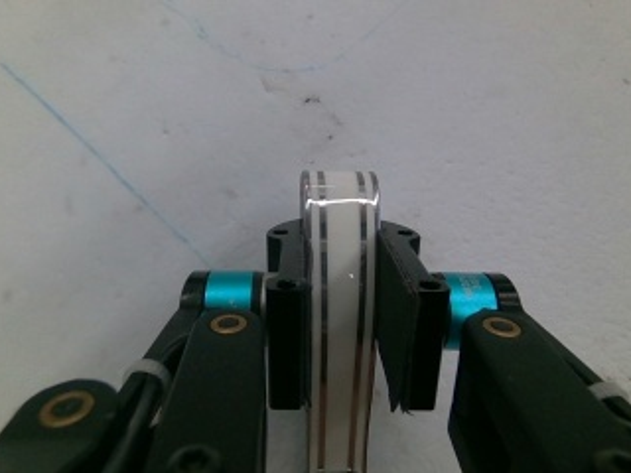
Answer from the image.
**Is the thin white strip seen at (x=338, y=211) at a shallower depth than the spot at pixel (x=503, y=203)?**
Yes.

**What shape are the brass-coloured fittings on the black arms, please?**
They are round, like small rings.

**Is the spot at pixel (x=626, y=71) farther from the camera than the spot at pixel (x=174, y=140), or is it the other way around? Tell me briefly.**
the spot at pixel (x=626, y=71)

**What is the distance between the camera and the spot at pixel (x=622, y=158)? Tell me briefly.**
I'd estimate 14.5 centimetres.

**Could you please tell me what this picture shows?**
A black gripper with bright blue parts is holding a glossy, striped object upright over a pale surface with some blue lines and dark marks on it.

**how far away is the spot at pixel (x=125, y=30) from the camera in this shot
Tell me briefly.**
It's about 14.0 centimetres away.

